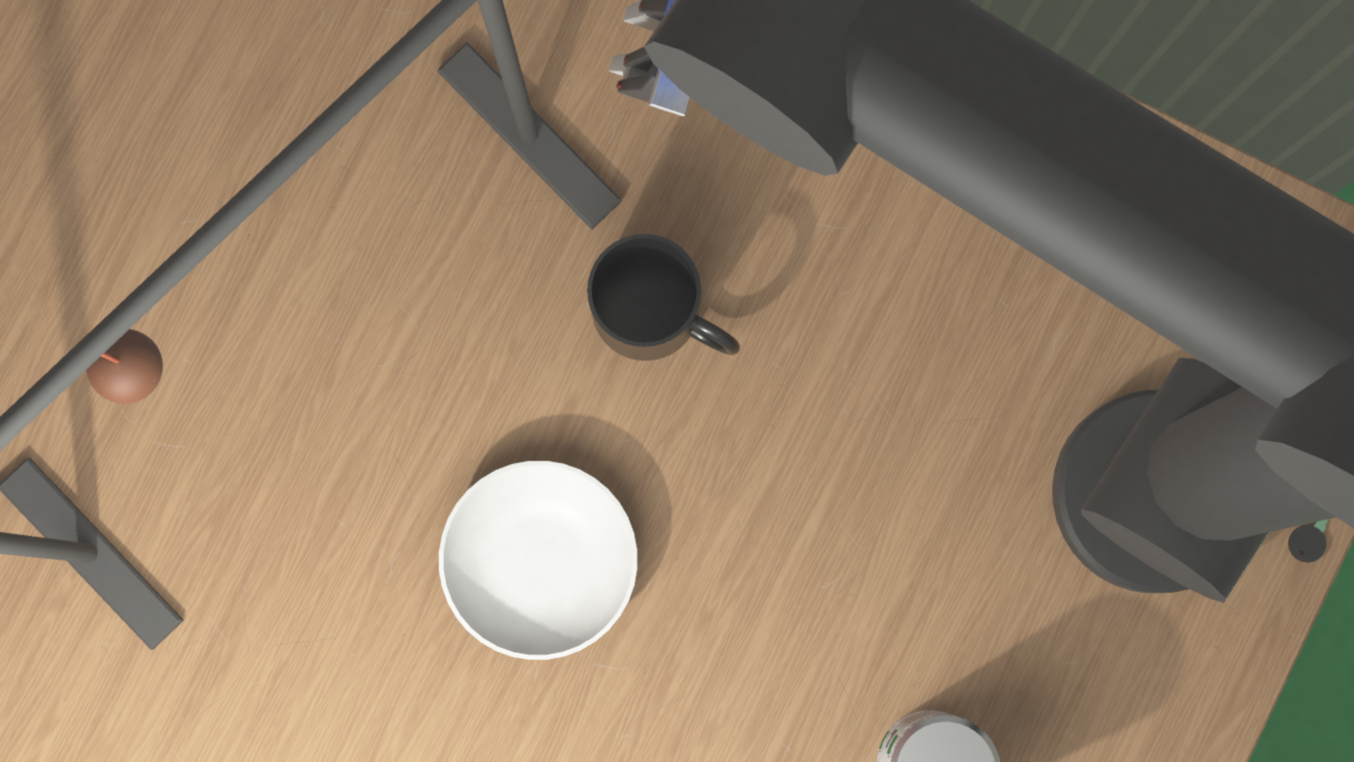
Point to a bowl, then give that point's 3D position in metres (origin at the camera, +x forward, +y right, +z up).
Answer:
(538, 560), at (1.778, -0.098, -0.127)

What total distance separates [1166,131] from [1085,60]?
149.6 cm

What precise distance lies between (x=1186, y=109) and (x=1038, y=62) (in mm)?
1500

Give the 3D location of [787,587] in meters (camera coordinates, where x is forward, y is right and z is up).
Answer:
(1.781, 0.078, -0.146)

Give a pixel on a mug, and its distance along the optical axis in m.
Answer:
(650, 300), 1.796 m

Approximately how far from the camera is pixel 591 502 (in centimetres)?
176.8

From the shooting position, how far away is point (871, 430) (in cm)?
179.1

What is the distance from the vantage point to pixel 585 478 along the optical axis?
175.2 centimetres

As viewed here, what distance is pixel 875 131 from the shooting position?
1145mm

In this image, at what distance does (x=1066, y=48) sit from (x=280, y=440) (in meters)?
1.10

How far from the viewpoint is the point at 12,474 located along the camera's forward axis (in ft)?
5.82

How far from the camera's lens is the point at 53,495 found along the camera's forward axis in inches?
69.81

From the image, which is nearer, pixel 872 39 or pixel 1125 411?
pixel 872 39

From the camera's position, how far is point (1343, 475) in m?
1.05

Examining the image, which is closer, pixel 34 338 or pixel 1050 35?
pixel 34 338

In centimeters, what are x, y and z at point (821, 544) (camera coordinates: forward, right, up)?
(178.3, 10.3, -11.6)

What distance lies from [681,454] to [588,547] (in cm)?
9.3

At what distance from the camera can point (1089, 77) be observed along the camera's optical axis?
44.42 inches

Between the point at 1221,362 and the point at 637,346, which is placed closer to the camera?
the point at 1221,362
